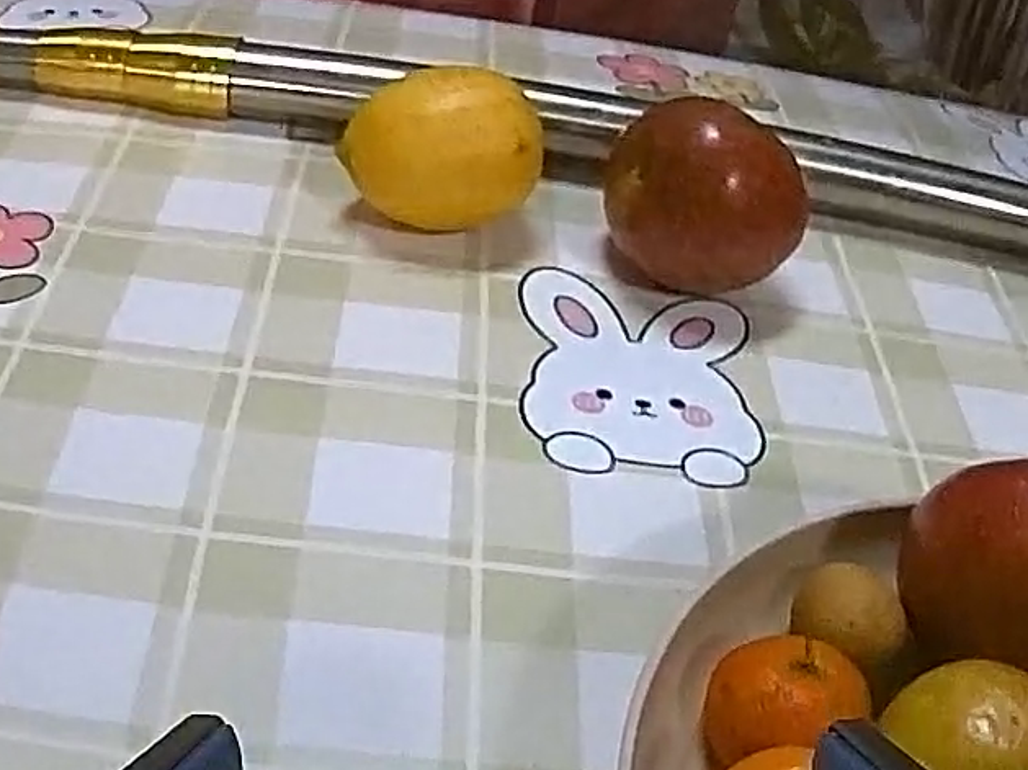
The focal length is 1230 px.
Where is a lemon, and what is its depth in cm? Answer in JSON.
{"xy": [442, 146], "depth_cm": 36.5}
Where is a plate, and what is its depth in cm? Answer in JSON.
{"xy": [651, 767], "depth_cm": 22.9}
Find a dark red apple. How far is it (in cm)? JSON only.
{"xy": [705, 195], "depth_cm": 36.3}
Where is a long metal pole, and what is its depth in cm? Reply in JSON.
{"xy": [1027, 206], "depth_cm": 44.4}
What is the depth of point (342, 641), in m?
0.27
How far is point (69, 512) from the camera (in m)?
0.28
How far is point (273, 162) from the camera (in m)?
0.41
